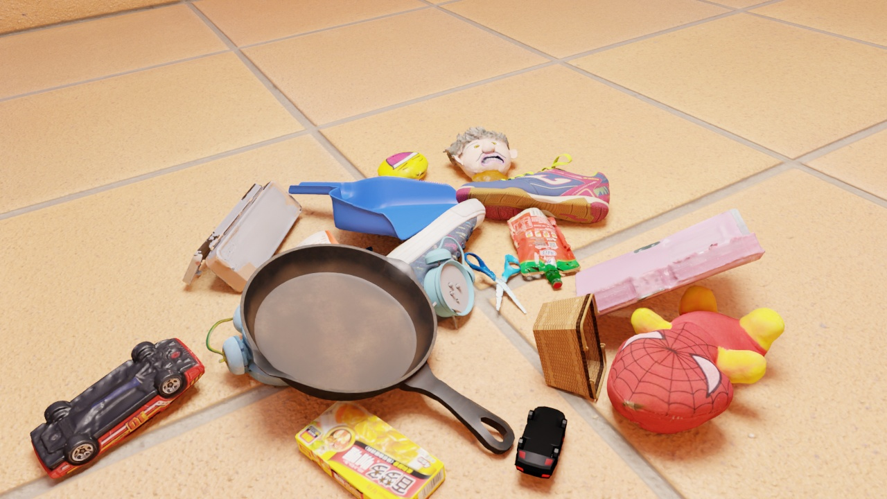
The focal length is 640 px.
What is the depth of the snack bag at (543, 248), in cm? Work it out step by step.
Endpoints: (518, 213), (560, 288)
Actual size ~ 12.6 cm
Apparent size = sqrt((560 - 518)**2 + (288 - 213)**2) = 86 px
Depth = focal length * actual size / apparent size = 640 * 12.6 / 86 = 93.8 cm
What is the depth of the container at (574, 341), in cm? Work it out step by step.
Endpoints: (568, 298), (591, 400)
Actual size ~ 12.0 cm
Apparent size = sqrt((591 - 568)**2 + (400 - 298)**2) = 105 px
Depth = focal length * actual size / apparent size = 640 * 12.0 / 105 = 73.1 cm
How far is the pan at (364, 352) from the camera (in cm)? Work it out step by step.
Endpoints: (225, 343), (514, 433)
Actual size ~ 34.9 cm
Apparent size = sqrt((514 - 225)**2 + (433 - 343)**2) = 303 px
Depth = focal length * actual size / apparent size = 640 * 34.9 / 303 = 73.7 cm
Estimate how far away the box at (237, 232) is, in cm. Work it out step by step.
Endpoints: (277, 183), (188, 285)
Actual size ~ 21.0 cm
Apparent size = sqrt((277 - 188)**2 + (285 - 183)**2) = 135 px
Depth = focal length * actual size / apparent size = 640 * 21.0 / 135 = 99.6 cm
